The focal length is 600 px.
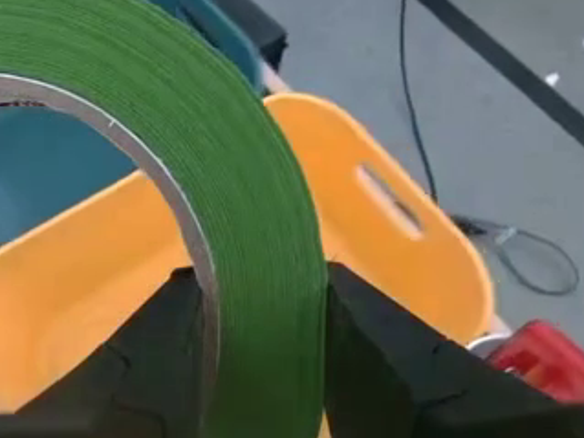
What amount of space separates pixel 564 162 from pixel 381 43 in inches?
19.49

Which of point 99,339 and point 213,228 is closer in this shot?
point 213,228

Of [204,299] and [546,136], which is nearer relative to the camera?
[204,299]

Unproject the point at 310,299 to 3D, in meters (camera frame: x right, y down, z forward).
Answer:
(0.003, 0.013, 0.101)

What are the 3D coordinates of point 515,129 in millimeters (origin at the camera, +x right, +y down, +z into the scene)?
(503, -207, 1445)

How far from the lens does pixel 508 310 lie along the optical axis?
1.25 m

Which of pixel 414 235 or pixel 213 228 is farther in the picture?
pixel 414 235

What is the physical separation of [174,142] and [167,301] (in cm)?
2.6

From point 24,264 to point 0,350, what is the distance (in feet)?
0.13

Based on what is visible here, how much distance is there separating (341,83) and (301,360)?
4.497 feet

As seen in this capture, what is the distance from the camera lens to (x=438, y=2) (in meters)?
1.58

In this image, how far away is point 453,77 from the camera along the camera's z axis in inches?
58.35

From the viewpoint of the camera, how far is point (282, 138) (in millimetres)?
99

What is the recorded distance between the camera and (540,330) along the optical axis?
9.77 inches

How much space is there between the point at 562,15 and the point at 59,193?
5.287ft

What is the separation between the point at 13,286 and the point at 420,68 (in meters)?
1.35

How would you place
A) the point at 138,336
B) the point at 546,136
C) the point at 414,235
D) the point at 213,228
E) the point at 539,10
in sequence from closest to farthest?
the point at 138,336
the point at 213,228
the point at 414,235
the point at 546,136
the point at 539,10

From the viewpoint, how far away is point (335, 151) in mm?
306

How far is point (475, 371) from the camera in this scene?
0.07 meters

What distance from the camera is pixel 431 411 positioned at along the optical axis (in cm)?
6.5

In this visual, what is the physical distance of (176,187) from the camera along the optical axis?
9.7cm

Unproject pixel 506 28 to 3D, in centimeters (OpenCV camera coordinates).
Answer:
(53.3, -48.3, 157.8)

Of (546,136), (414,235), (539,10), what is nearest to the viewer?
(414,235)
